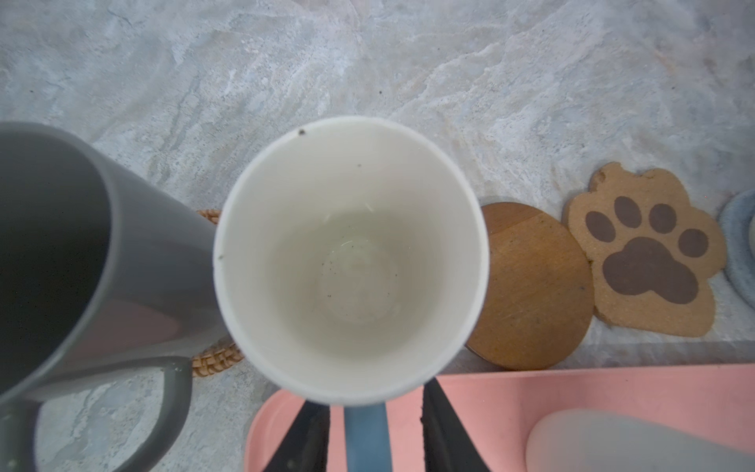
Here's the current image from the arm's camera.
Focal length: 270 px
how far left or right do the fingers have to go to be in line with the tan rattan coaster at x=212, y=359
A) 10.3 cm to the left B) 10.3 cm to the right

A) 10.3 cm to the left

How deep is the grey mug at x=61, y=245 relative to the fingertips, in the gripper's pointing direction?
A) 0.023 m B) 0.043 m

B) 0.043 m

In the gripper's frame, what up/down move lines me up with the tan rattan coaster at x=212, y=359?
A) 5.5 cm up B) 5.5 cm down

B) 5.5 cm down

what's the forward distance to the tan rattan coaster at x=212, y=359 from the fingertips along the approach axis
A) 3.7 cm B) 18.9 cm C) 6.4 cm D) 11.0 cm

C) 6.4 cm

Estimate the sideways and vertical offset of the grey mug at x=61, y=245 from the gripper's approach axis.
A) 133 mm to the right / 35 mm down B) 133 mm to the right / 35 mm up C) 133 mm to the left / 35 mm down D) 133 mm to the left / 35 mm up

D) 133 mm to the left / 35 mm up

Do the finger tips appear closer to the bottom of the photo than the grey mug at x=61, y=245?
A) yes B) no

A) yes

